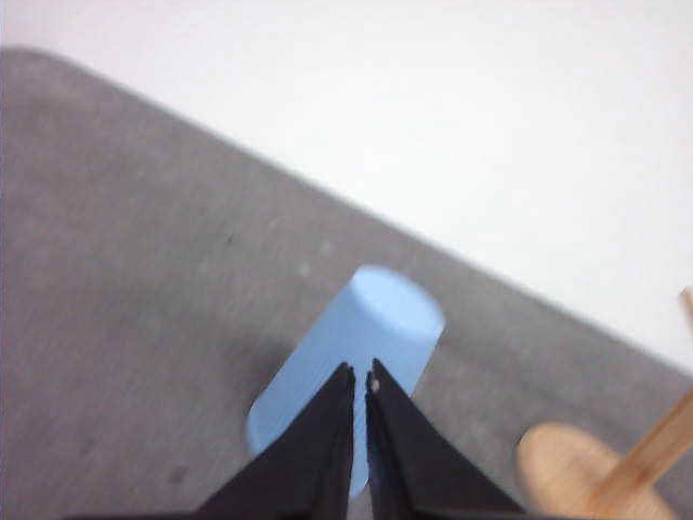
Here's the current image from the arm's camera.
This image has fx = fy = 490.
Looking at this photo, what's the depth of point column 679, row 503 (cm)? Answer: 45.8 cm from the camera.
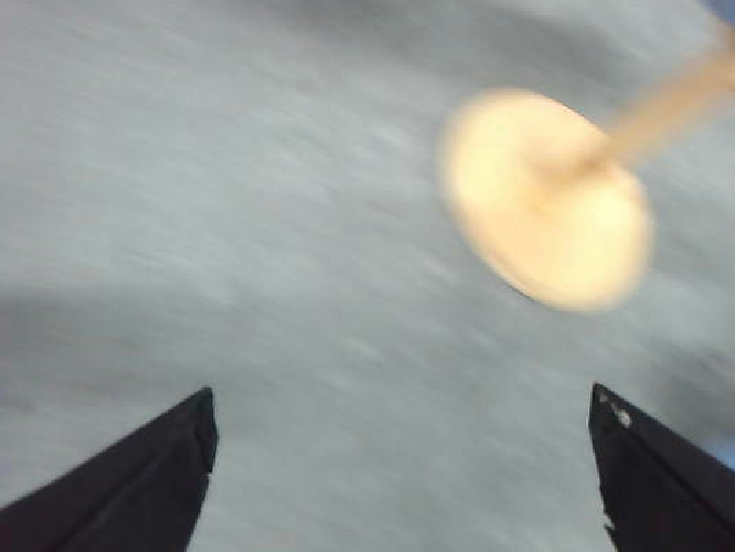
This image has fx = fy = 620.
Looking at this photo, what's the depth of point column 713, row 90 (cm)? Answer: 28.6 cm from the camera.
